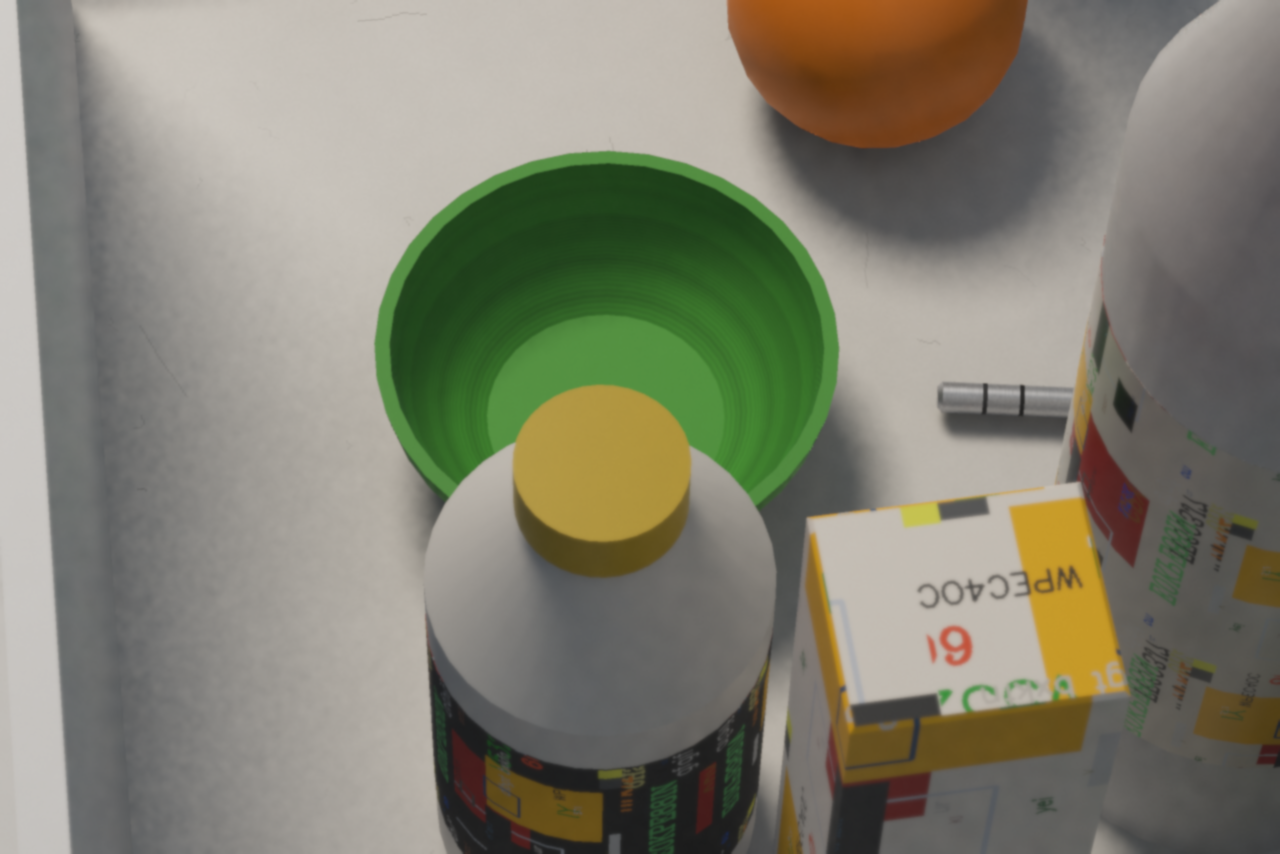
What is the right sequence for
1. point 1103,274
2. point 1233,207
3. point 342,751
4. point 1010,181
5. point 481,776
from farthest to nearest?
point 1010,181 → point 342,751 → point 481,776 → point 1103,274 → point 1233,207

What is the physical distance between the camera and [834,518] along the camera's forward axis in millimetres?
686

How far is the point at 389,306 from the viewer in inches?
34.42

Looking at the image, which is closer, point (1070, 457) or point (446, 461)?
point (1070, 457)

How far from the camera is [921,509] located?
687 millimetres

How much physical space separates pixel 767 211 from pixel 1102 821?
0.139m

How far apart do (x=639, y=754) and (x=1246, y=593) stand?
10.8 centimetres

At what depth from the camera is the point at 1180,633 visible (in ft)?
2.566

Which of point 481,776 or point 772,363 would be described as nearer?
point 481,776

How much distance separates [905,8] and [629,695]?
0.192m

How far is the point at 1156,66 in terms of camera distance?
2.347 ft

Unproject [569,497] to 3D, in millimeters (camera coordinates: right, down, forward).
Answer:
(-12, 12, 737)

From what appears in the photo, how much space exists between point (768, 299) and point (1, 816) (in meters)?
0.185

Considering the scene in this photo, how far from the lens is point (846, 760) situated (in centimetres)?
67.7

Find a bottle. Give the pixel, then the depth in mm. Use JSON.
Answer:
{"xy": [598, 640], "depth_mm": 752}

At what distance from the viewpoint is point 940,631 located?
67.7 centimetres

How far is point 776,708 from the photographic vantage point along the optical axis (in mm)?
868

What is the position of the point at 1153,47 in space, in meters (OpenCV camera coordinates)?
(0.110, -0.081, 0.947)
